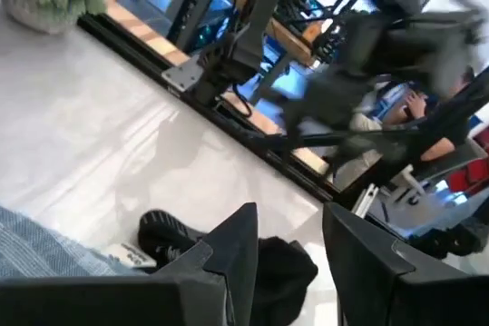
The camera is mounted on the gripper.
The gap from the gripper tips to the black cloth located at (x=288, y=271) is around 27.7 cm.
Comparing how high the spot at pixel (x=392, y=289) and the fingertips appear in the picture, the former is lower.
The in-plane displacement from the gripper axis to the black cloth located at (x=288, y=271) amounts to 2.0 cm to the right and 19.0 cm down.
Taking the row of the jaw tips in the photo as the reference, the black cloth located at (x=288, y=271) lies below it.
